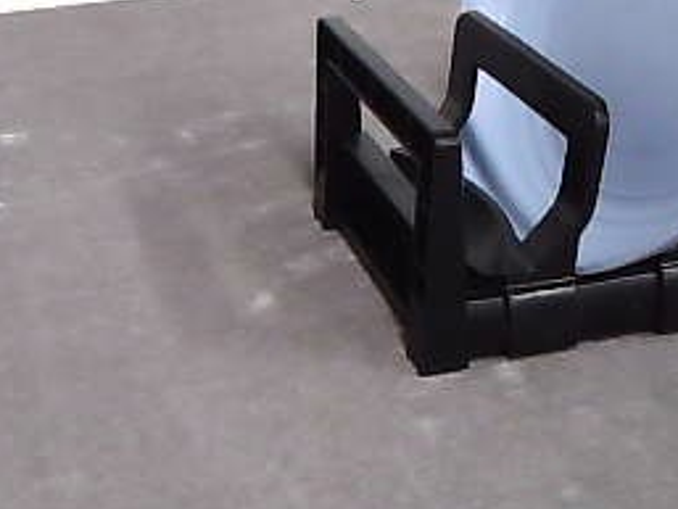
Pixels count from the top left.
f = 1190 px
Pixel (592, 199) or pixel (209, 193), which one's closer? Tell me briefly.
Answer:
Should be pixel (592, 199).
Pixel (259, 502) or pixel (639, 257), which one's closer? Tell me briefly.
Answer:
Should be pixel (259, 502).
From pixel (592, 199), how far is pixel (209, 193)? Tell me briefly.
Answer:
Roughly 6.7 inches in a straight line.
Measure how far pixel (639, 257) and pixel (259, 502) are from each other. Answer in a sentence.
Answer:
It's about 5.5 inches.
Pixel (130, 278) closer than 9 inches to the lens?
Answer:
no
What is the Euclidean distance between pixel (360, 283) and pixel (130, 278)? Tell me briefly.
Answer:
approx 3.3 inches
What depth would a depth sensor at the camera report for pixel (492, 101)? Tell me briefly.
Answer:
18.4 inches from the camera.
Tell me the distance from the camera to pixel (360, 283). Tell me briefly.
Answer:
Approximately 16.8 inches.
